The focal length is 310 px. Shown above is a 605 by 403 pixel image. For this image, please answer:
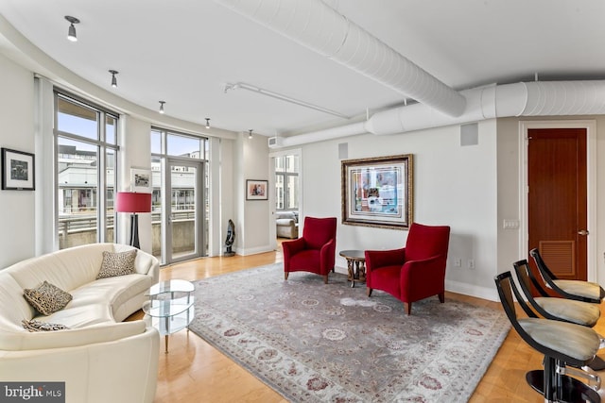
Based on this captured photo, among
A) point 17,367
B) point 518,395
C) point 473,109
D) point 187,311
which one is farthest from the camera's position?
point 473,109

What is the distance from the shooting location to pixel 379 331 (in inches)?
123

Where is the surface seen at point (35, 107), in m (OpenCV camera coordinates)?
(-2.97, -1.05, 3.42)

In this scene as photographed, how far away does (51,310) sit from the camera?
269 centimetres

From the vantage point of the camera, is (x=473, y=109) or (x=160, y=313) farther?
(x=473, y=109)

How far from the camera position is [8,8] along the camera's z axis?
94.4 inches

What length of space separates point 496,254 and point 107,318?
4376 mm

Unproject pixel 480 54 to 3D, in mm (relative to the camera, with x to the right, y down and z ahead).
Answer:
(1783, -1476, 3078)

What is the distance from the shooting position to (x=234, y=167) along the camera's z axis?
7.12 metres

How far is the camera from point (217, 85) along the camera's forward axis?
3.94 metres

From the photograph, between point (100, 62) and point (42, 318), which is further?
point (100, 62)

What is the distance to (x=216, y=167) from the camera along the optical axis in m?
6.88

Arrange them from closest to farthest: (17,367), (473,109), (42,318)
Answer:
(17,367)
(42,318)
(473,109)

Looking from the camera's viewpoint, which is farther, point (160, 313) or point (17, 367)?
point (160, 313)

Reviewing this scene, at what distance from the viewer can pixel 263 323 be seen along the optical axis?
3354 millimetres

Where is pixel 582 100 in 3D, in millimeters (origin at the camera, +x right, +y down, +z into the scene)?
(3067, -1107, 3365)

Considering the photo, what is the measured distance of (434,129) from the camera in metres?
4.46

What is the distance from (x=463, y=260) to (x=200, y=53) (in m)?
4.13

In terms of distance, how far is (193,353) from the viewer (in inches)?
109

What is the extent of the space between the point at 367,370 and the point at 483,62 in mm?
3267

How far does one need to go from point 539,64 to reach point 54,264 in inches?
219

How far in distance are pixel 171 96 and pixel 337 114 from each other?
263 centimetres

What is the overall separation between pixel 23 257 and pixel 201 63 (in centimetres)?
273
